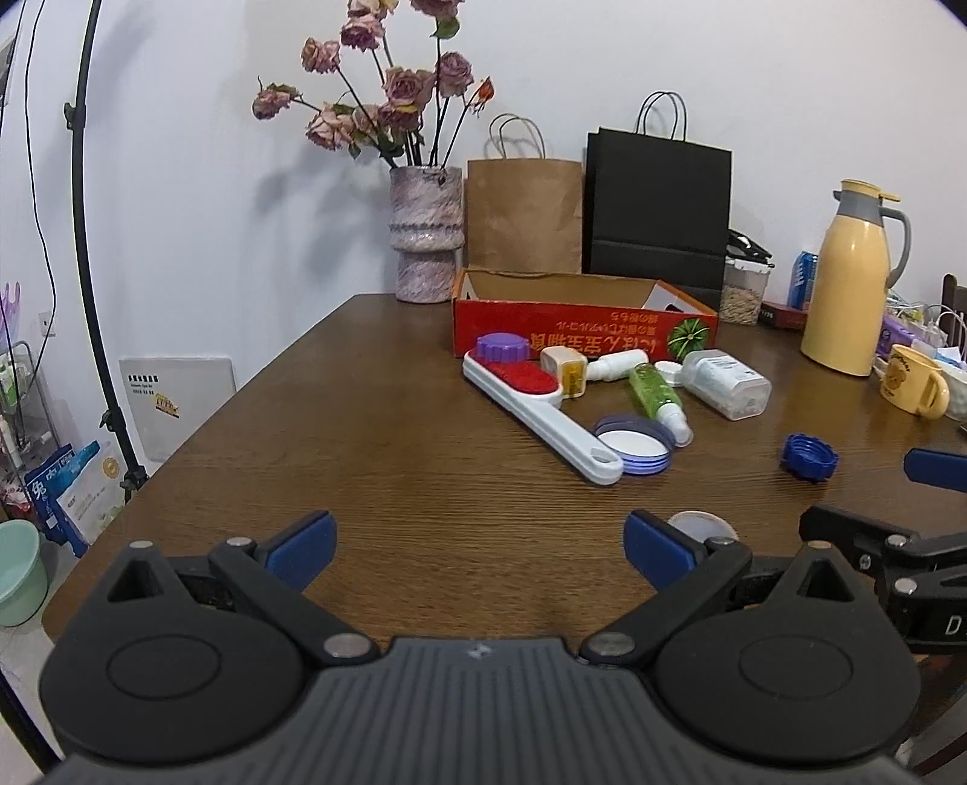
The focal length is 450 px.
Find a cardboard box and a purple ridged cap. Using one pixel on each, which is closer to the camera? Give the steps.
Cardboard box: at (592, 314), depth: about 49.0 cm
Purple ridged cap: at (498, 347), depth: about 42.3 cm
Comparison: 42.3 < 49.0
Answer: purple ridged cap
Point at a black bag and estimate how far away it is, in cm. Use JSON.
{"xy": [656, 197], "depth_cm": 65.8}
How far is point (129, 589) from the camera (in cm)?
6.6
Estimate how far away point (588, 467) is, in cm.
29.9
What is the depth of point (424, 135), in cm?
72.3
